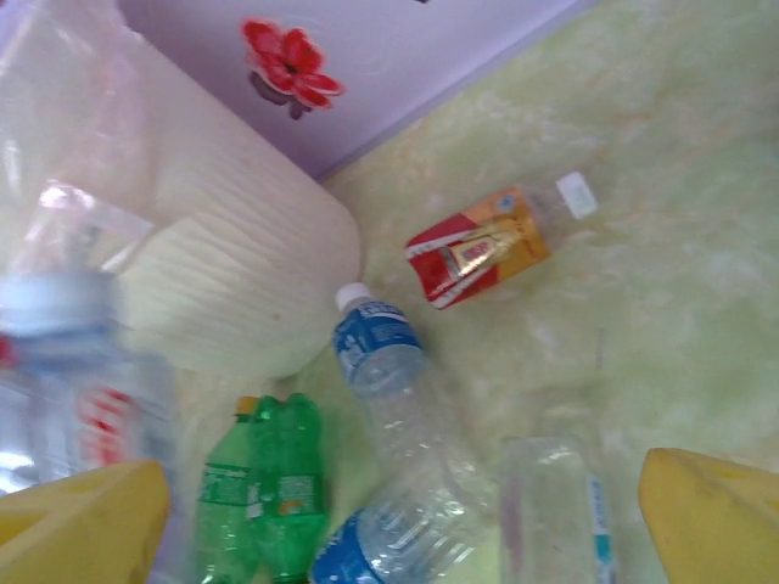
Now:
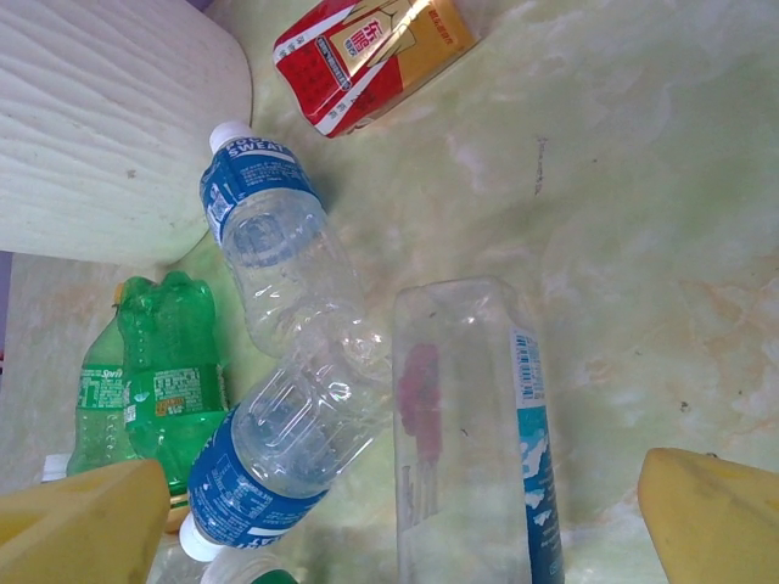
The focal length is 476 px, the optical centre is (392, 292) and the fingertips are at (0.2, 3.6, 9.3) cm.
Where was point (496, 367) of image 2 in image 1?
[578, 502]
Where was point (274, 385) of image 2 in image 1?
[398, 499]
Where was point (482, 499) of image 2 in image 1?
out of view
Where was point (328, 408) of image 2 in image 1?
[442, 521]
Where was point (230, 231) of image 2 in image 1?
[363, 375]
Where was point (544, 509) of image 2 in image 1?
out of view
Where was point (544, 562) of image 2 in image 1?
out of view
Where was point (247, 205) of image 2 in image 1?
[377, 356]
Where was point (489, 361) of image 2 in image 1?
[573, 498]
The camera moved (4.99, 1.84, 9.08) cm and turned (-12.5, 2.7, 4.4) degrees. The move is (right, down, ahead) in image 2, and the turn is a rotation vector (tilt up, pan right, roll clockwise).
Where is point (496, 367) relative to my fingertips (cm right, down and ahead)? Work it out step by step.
Match in image 1: (578, 502)
Lens distortion: small
With the camera's turn undone = (578, 502) rotated by (12.5, -2.7, -4.4) degrees = (552, 372)
Shift in x = 552 - 496 = 56 px
Pixels from centre = 552 - 392 = 160 px
Depth = (focal length * move right - pixels from centre * move ahead) / shift = (476 * 4.99 - 160 * 9.08) / 56 = (2375.24 - 1452.8) / 56 = 922.44 / 56 = 16.5 cm
Right of the camera = (x - centre x) * depth / focal length = (496 - 392) * 16.5 / 476 = 3.6 cm
Down from the camera = (y - centre y) * depth / focal length = (367 - 292) * 16.5 / 476 = 2.6 cm
Offset = (right, down, depth) - fingertips = (3.6, 2.6, 16.5) - (0.2, 3.6, 9.3) = (3.4, -1.0, 7.2) cm
Between the fingers? no
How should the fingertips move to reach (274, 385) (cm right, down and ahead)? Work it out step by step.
Match in image 1: (398, 499)
Lens distortion: small
With the camera's turn undone = (398, 499) rotated by (12.5, -2.7, -4.4) degrees = (387, 384)
Shift in x = 387 - 274 = 113 px
Pixels from centre = 387 - 392 = -5 px
Depth = (focal length * move right - pixels from centre * move ahead) / shift = (476 * 4.99 - (-5) * 9.08) / 113 = (2375.24 - (-45.4)) / 113 = 2420.64 / 113 = 21.4 cm
Right of the camera = (x - centre x) * depth / focal length = (274 - 392) * 21.4 / 476 = -5.3 cm
Down from the camera = (y - centre y) * depth / focal length = (385 - 292) * 21.4 / 476 = 4.2 cm
Offset = (right, down, depth) - fingertips = (-5.3, 4.2, 21.4) - (0.2, 3.6, 9.3) = (-5.5, 0.6, 12.1) cm
Between the fingers? no
